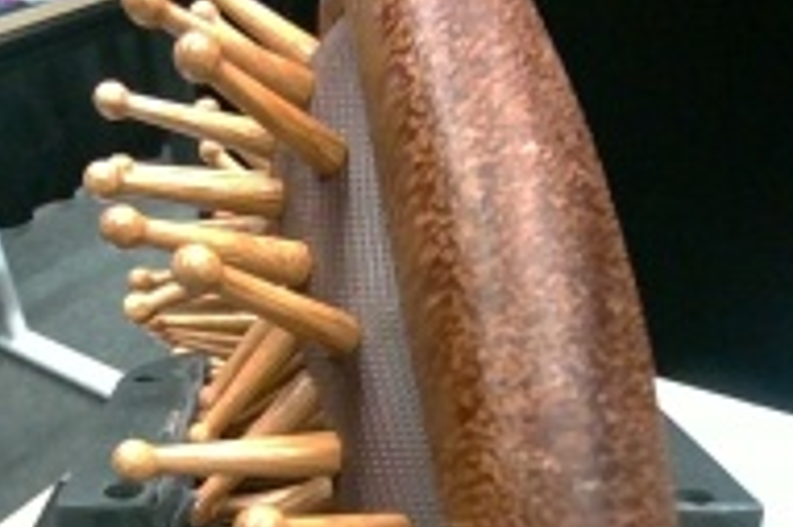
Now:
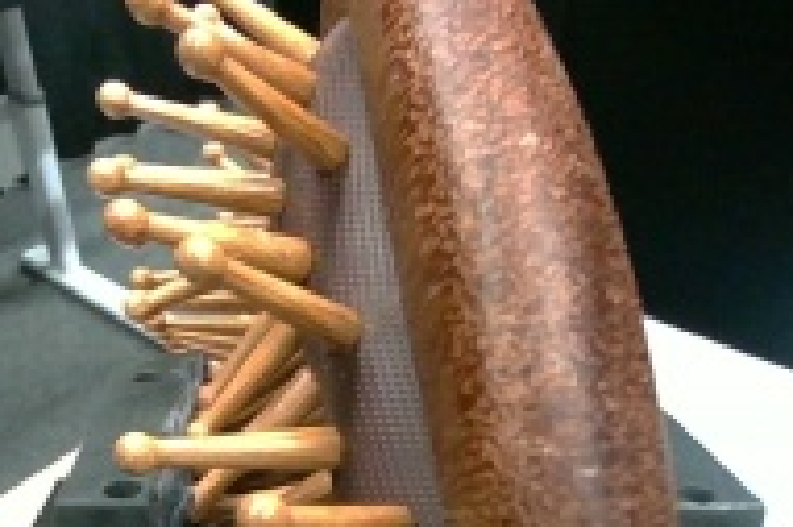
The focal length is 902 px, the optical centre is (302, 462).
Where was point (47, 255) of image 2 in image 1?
out of view
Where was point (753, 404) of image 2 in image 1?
hidden
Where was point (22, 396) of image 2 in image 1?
out of view
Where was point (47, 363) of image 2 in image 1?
[1, 428]
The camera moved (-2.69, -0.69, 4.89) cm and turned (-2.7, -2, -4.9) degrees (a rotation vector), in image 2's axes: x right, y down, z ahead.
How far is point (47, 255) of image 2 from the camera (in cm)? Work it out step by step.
In image 1: out of view, so can't triangulate
Depth by eye ≈ 189.3 cm
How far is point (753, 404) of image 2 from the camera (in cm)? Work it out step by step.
In image 1: hidden, so can't triangulate
Depth by eye ≈ 51.3 cm
